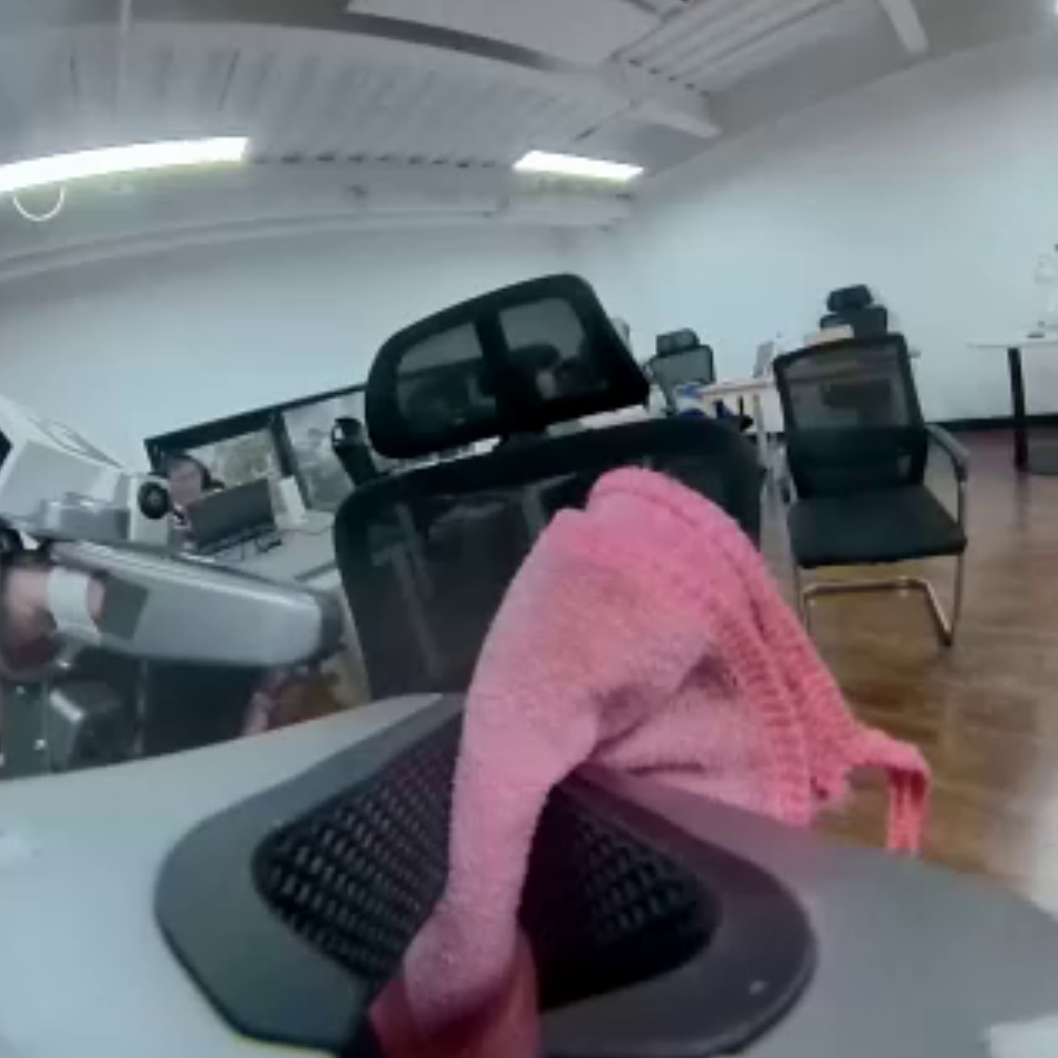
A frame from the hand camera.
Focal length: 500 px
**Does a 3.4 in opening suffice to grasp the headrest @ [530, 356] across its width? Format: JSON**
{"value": false}

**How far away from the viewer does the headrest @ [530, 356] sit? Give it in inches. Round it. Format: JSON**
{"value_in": 22}

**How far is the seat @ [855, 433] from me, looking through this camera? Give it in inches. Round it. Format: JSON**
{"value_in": 61}

